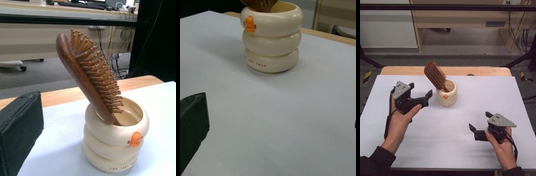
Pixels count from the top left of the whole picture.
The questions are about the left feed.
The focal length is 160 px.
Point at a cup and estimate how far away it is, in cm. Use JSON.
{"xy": [114, 141], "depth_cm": 22.1}
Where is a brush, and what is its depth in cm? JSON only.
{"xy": [89, 73], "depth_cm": 16.7}
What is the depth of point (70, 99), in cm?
44.5
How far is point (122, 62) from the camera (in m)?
2.122
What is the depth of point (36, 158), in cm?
26.9
